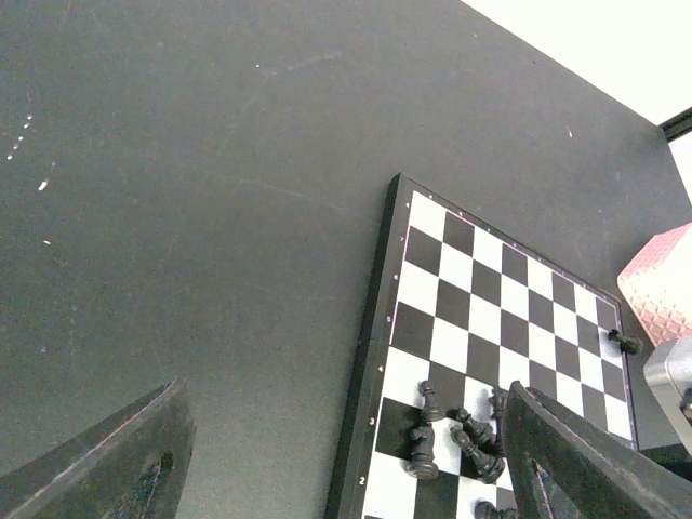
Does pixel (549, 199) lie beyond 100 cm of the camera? no
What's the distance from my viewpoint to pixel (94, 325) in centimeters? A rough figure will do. I'd estimate 21 cm.
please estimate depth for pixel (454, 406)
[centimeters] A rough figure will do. Maybe 28 cm.
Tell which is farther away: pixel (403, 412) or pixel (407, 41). Pixel (407, 41) is the farther one.
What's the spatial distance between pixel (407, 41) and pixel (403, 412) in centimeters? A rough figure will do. 36 cm
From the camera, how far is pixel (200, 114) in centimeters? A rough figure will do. Looks like 28 cm.
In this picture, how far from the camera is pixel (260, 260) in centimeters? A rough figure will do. Depth: 26 cm.
